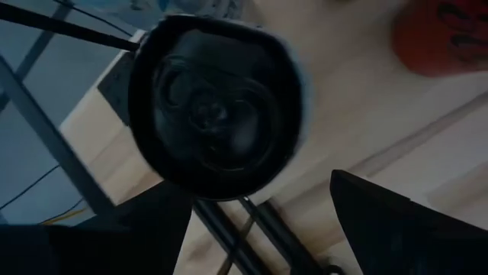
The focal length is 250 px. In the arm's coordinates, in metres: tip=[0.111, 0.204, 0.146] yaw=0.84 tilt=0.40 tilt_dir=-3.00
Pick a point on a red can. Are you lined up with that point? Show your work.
Red can: pixel (441, 26)
Where the gripper would land: (297, 149)
Offset right in the picture ≈ 0.075 m
Offset up in the picture ≈ 0.072 m
Picture right, in the arm's axes = (cos(yaw), sin(yaw)) = (cos(0.84), sin(0.84)) = (0.667, 0.745)
Picture up, in the arm's axes = (-sin(yaw), cos(yaw)) = (-0.745, 0.667)
Move = offset right * picture right + offset up * picture up = 0.075 * (0.667, 0.745) + 0.072 * (-0.745, 0.667) = (-0.004, 0.104) m
Target = tip + move = (0.111, 0.204) + (-0.004, 0.104) = (0.107, 0.308) m
Distance to move = sqrt((-0.004)^2 + 0.104^2) = 0.104 m
Lined up (within 0.02 m)? 0.104 >= 0.02, so no
